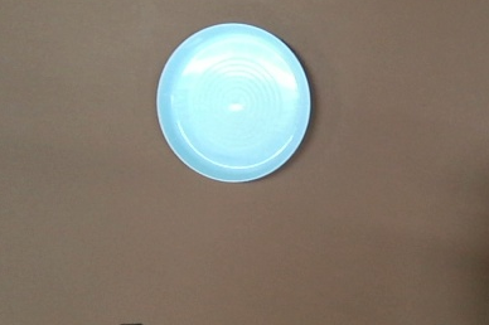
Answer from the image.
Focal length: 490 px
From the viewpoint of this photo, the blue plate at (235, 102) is 0.584 m away.
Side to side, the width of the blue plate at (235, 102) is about 0.187 m.
